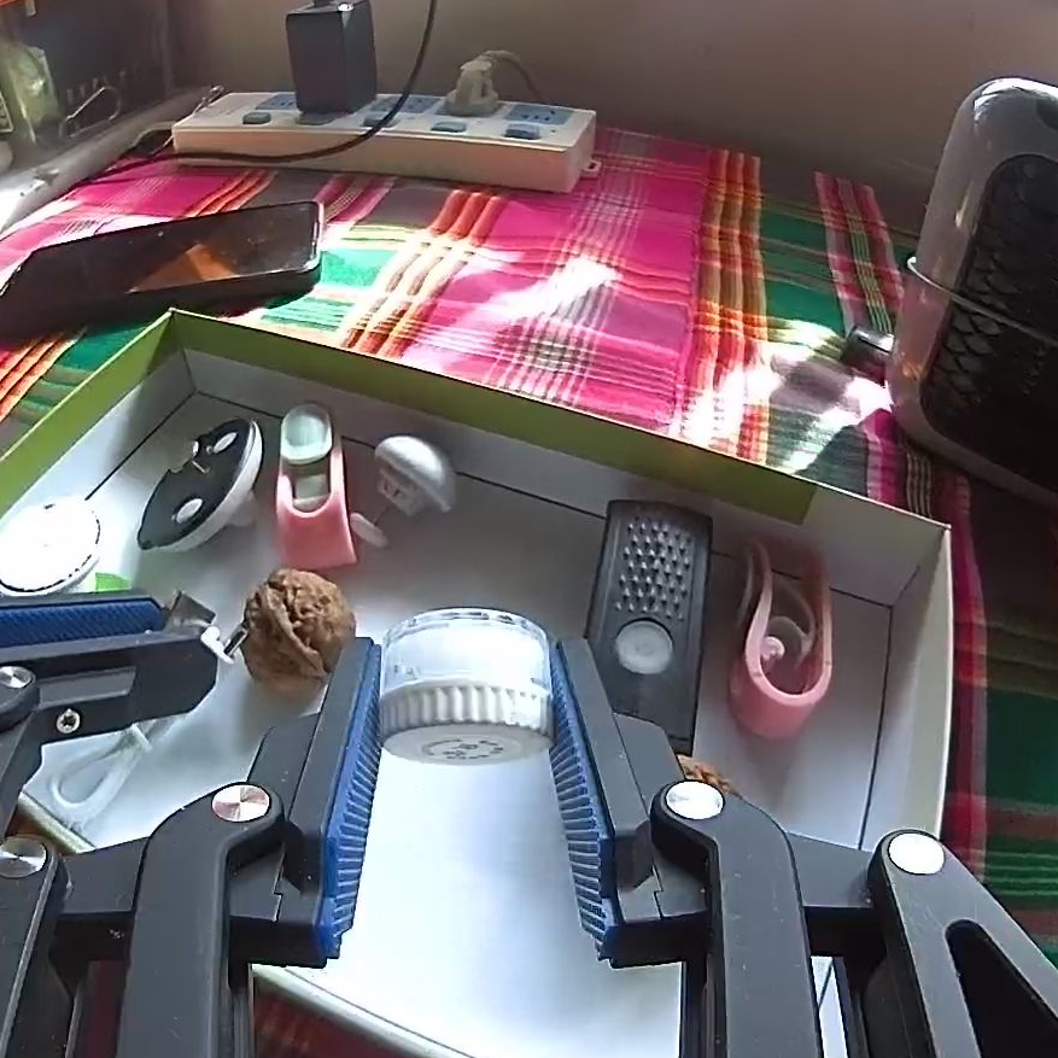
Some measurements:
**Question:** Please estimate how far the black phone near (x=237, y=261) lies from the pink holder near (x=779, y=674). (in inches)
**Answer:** It comes to 10.3 inches.

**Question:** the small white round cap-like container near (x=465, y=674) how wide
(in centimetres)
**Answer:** Somewhere near 2.5 centimetres.

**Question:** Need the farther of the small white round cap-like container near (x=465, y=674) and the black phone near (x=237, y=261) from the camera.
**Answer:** The black phone sits farther back.

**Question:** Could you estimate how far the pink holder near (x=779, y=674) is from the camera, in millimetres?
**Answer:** Estimated at 156 millimetres.

